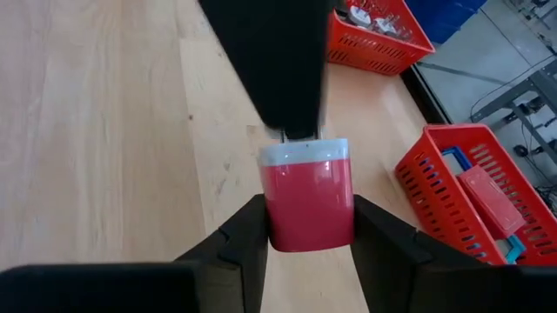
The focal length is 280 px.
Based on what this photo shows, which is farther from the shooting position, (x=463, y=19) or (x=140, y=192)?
(x=463, y=19)

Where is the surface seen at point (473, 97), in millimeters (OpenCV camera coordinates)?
(1684, -530, 2451)

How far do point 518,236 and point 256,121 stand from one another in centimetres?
28.2

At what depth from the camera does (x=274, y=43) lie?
63 mm

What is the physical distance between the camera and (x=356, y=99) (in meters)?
0.33

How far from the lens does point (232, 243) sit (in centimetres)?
6.7

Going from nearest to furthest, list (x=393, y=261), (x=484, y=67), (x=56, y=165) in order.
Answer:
(x=393, y=261)
(x=56, y=165)
(x=484, y=67)

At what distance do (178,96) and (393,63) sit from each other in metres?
0.28

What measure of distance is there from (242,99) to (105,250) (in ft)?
0.52

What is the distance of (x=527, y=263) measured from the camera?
26.9 centimetres

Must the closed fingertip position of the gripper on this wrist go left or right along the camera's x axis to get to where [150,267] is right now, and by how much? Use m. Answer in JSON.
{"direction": "left", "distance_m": 0.027}

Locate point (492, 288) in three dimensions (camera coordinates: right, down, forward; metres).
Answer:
(0.031, 0.019, 0.041)

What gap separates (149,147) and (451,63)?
10.261 ft

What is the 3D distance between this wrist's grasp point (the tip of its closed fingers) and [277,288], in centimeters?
10.3

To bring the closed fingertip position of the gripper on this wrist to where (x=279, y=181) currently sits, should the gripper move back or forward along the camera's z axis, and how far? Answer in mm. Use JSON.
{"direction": "back", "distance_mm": 19}

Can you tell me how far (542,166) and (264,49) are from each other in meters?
3.10

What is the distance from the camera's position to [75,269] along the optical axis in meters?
0.04

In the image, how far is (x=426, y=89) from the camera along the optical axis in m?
0.37

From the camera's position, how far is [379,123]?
1.070ft

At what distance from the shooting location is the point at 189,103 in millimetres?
231

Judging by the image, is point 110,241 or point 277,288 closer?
point 110,241

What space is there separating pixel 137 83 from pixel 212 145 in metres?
0.08

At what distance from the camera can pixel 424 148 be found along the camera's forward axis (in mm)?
253

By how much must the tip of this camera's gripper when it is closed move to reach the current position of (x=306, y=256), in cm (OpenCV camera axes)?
(0.9, 5.4, 9.8)

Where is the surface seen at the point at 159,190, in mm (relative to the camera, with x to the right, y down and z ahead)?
(-80, 21, 187)

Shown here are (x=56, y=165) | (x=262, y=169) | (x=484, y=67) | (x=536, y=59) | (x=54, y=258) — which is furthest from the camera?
(x=536, y=59)

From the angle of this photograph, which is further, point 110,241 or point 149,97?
point 149,97
